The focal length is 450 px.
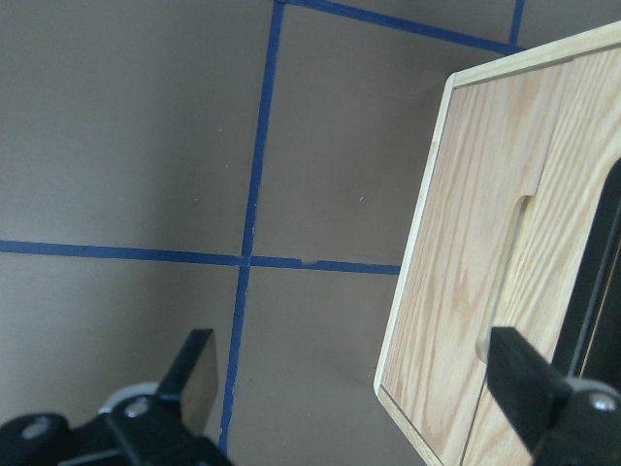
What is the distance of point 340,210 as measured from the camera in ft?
1.454

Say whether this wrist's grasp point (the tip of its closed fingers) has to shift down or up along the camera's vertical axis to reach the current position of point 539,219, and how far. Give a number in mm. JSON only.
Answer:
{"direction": "up", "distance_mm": 46}

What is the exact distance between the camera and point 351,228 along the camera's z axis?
1.476ft

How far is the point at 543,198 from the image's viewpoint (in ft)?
0.960

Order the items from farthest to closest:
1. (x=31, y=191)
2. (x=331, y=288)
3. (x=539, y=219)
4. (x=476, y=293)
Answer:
(x=331, y=288)
(x=31, y=191)
(x=476, y=293)
(x=539, y=219)

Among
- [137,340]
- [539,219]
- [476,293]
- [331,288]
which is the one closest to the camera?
[539,219]

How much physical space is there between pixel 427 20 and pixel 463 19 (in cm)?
3.9

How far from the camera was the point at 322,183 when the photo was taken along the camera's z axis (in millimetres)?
434

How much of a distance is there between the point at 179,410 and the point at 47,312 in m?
0.349

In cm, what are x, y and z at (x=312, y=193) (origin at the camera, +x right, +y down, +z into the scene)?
(-0.5, -3.6, 43.3)

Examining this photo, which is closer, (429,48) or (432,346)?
(432,346)

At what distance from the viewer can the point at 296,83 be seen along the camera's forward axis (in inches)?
16.20

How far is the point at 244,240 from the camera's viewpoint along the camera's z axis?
0.424m

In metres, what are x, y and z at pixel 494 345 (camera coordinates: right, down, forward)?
(0.054, 0.035, 0.140)

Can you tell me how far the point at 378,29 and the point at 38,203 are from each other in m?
0.336

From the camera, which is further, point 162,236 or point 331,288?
point 331,288

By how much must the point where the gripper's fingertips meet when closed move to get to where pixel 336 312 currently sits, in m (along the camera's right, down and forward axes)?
(0.006, 0.043, 0.303)

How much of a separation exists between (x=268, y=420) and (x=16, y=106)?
0.364 meters

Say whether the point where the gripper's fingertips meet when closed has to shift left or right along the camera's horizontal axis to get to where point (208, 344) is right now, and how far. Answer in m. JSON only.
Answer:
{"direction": "left", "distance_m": 0.044}

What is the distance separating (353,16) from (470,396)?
1.105 ft

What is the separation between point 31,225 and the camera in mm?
378

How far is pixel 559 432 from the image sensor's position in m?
0.088

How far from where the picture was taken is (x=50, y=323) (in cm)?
39.5

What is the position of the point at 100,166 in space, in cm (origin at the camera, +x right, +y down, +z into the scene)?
(-18.4, -5.5, 38.3)

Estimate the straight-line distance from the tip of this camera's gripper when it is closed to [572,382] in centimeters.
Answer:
7.0

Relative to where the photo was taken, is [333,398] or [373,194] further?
[333,398]

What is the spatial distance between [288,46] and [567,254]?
0.284 metres
